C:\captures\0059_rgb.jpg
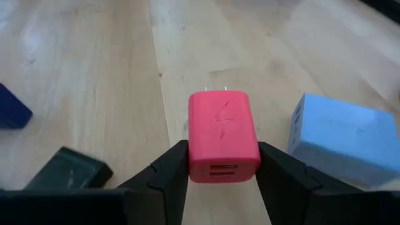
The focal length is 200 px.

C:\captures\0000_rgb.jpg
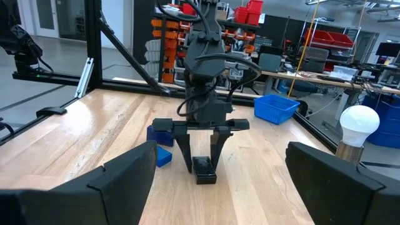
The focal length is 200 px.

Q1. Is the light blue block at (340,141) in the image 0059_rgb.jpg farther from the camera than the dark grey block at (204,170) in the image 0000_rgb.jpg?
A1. No

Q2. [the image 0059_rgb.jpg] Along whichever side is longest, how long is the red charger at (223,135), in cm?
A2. 4.5cm

